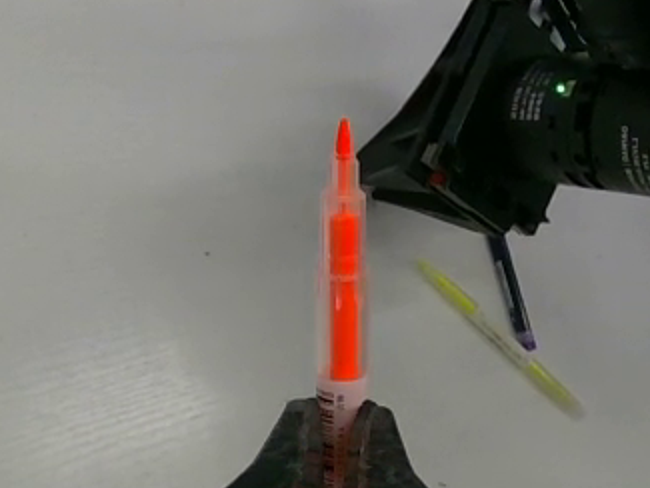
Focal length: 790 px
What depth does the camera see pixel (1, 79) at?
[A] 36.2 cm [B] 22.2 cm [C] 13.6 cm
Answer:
A
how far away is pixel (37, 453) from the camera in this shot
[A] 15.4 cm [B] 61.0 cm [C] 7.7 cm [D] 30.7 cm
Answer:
D
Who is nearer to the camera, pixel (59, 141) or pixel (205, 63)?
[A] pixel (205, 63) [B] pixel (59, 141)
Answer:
B
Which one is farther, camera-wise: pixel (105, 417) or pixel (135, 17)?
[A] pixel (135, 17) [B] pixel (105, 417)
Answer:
A
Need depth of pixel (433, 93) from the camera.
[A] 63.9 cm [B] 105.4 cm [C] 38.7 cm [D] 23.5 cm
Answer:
C
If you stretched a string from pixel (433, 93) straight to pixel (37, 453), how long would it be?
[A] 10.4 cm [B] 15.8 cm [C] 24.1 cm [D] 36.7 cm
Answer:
C
